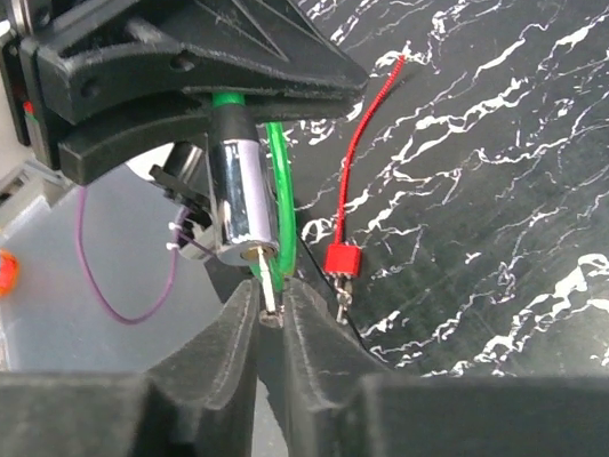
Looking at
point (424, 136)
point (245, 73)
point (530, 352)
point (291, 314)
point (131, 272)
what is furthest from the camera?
point (131, 272)

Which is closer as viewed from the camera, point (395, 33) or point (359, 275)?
point (359, 275)

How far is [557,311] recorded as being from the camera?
0.431 meters

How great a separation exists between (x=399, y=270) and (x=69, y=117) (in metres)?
0.399

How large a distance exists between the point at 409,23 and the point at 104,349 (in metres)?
0.573

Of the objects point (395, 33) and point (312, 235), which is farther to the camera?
point (395, 33)

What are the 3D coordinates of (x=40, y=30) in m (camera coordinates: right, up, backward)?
(-0.078, 0.059, -0.140)

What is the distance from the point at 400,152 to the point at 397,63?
10.8 cm

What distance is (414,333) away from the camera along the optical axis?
479mm

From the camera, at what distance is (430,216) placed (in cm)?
50.9

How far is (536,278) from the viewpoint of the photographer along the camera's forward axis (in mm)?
446

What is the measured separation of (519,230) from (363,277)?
6.06 inches

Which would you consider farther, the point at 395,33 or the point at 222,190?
the point at 395,33

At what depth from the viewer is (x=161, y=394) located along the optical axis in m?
0.041

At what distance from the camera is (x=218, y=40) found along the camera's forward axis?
0.175 m

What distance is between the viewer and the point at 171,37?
166mm

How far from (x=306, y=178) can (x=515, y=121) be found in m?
0.232

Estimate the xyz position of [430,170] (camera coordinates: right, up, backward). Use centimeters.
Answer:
(13.0, 6.0, -52.5)

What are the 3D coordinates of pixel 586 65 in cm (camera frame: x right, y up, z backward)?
(27.1, 15.7, -48.7)

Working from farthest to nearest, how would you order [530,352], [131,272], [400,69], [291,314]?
1. [131,272]
2. [400,69]
3. [530,352]
4. [291,314]

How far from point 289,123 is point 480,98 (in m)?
0.230

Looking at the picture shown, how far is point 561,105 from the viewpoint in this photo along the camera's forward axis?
1.595ft

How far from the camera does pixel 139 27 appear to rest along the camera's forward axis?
157 mm
